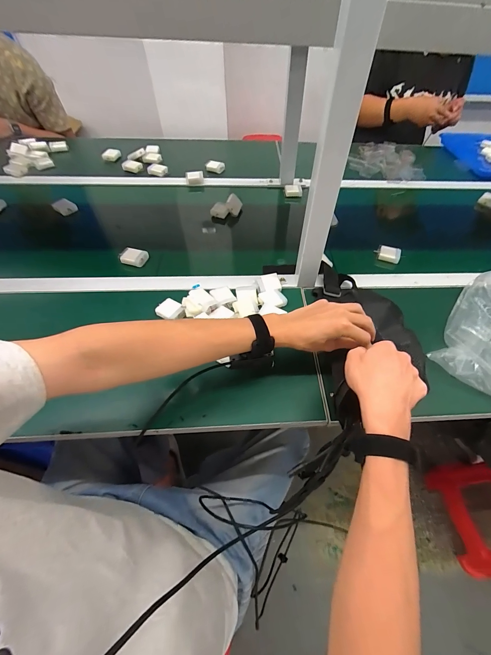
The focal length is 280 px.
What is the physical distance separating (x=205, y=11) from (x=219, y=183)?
0.57m

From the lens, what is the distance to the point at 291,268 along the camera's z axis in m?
0.65

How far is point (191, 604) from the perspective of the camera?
314 mm

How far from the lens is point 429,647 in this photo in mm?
844

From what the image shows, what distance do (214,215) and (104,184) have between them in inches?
15.42

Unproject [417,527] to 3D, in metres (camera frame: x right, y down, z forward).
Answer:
(0.627, 0.726, 0.945)

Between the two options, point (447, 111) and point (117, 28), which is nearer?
point (117, 28)

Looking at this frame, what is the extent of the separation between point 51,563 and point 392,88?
1605mm

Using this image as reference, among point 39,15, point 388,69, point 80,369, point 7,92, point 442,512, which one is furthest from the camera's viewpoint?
point 7,92

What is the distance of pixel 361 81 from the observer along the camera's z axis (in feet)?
1.16

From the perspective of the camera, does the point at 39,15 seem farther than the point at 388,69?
No

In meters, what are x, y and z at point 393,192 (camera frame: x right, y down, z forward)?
(0.501, -0.446, 0.937)

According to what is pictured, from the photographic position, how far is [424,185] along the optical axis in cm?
89.8

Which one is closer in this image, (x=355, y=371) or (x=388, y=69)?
(x=355, y=371)

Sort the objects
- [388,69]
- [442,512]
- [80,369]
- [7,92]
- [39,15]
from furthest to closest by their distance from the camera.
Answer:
[7,92] → [388,69] → [442,512] → [39,15] → [80,369]

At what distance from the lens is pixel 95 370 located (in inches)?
12.83

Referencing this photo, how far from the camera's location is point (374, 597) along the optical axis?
0.21 metres

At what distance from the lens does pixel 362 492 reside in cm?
26.1

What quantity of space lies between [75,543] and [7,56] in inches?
60.52

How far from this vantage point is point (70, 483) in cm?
55.3

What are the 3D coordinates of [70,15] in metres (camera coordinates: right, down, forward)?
(-0.193, -0.345, 0.350)

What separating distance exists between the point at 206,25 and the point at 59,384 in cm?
44.0

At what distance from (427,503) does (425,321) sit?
84.2cm
